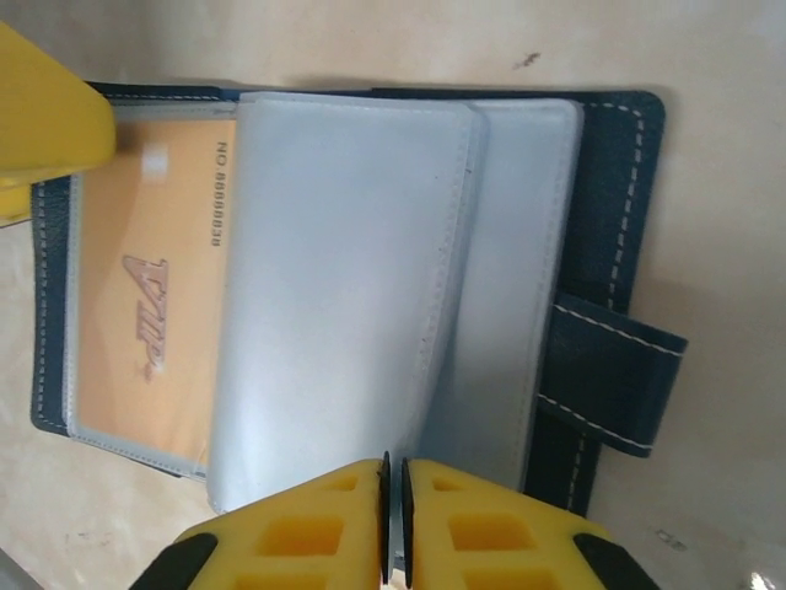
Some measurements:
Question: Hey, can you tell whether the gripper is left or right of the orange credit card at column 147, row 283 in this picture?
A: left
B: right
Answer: B

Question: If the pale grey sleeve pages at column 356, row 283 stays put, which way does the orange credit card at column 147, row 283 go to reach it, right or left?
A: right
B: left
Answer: A

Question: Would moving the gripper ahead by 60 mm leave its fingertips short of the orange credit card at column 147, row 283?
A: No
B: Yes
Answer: A

